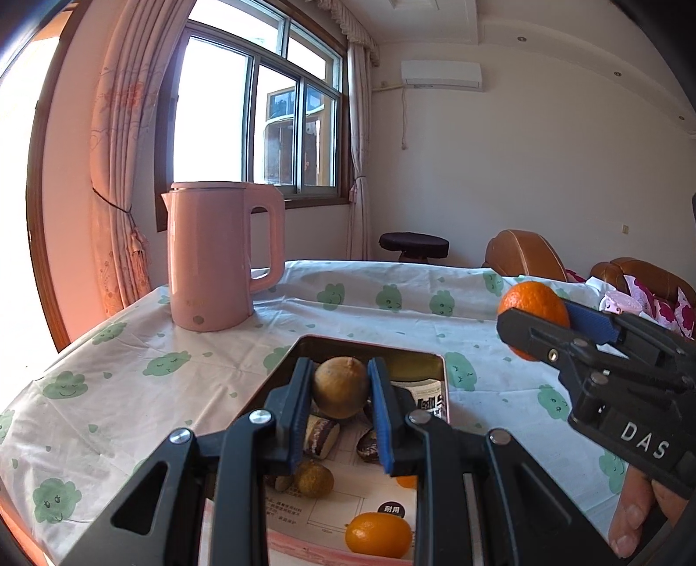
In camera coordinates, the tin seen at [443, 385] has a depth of 209 mm.
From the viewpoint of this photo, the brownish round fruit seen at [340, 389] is 97 mm away.
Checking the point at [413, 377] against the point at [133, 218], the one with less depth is the point at [413, 377].
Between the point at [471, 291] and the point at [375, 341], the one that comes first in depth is the point at [375, 341].
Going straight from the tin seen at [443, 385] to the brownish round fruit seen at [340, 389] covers 148 mm.
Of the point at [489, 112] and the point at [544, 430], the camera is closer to the point at [544, 430].
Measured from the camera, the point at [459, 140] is 2095 mm away.
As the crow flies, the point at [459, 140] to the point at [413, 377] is 2530 mm.
